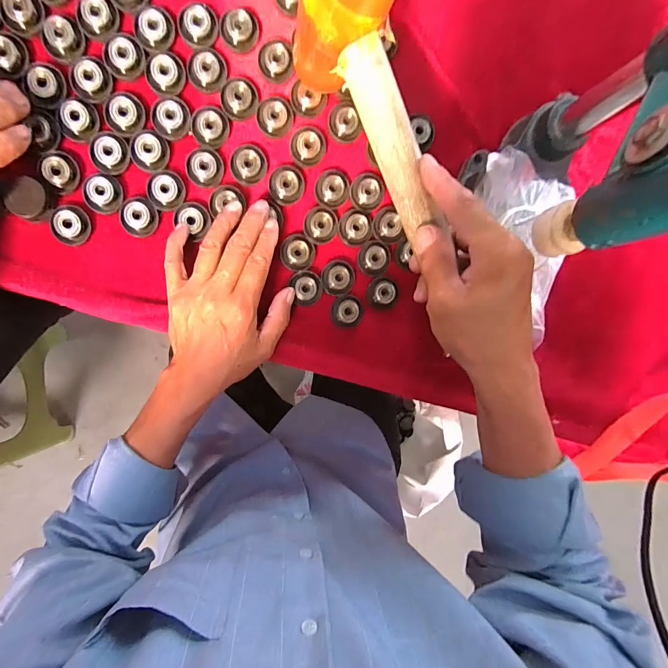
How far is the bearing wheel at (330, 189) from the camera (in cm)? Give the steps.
Endpoints: (332, 169), (332, 209)
Physical span ~ 3.7 cm
Span in pixels = 209 - 169 = 40 px
Focal length ~ 350 px
Depth = focal length * physical span / span in pixels = 350 * 3.7 / 40 = 32.4 cm
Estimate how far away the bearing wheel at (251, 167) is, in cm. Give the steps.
Endpoints: (248, 144), (248, 185)
Physical span ~ 3.7 cm
Span in pixels = 185 - 144 = 41 px
Depth = focal length * physical span / span in pixels = 350 * 3.7 / 41 = 31.6 cm
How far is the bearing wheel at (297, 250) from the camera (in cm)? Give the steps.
Endpoints: (297, 234), (297, 271)
Physical span ~ 3.5 cm
Span in pixels = 271 - 234 = 37 px
Depth = focal length * physical span / span in pixels = 350 * 3.5 / 37 = 33.1 cm
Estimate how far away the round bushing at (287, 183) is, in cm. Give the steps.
Endpoints: (286, 165), (286, 205)
Physical span ~ 3.7 cm
Span in pixels = 205 - 165 = 40 px
Depth = focal length * physical span / span in pixels = 350 * 3.7 / 40 = 32.4 cm
